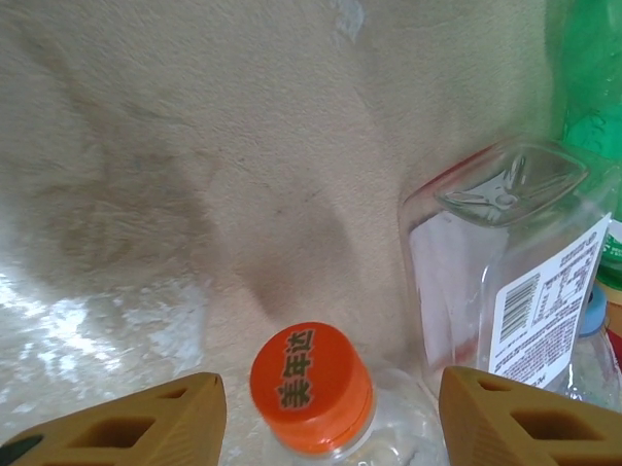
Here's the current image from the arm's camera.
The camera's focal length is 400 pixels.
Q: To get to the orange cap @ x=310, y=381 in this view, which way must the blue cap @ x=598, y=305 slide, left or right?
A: left
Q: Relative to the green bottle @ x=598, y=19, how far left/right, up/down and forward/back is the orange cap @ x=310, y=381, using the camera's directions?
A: left: 9.4 centimeters, down: 10.8 centimeters and back: 3.0 centimeters
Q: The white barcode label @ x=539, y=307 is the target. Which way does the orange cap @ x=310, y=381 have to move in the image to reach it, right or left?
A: right
